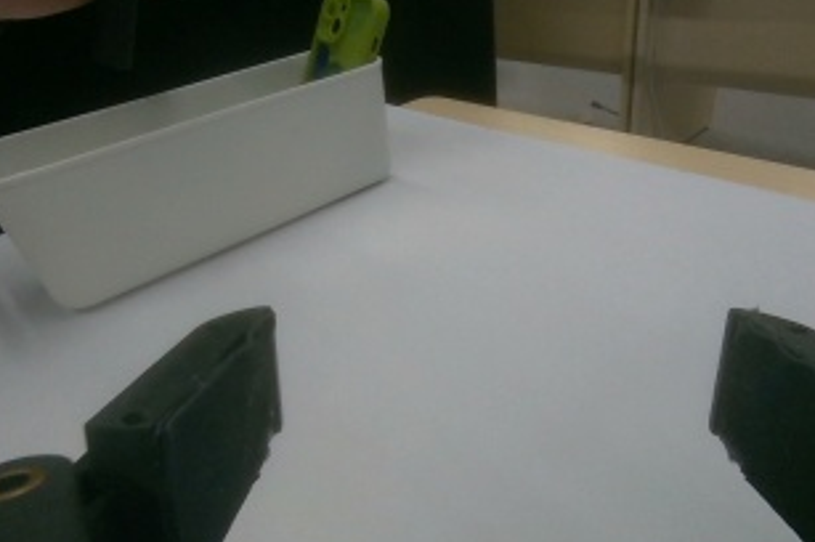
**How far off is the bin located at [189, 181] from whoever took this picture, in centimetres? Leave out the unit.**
37.1

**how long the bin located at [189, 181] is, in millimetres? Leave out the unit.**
256

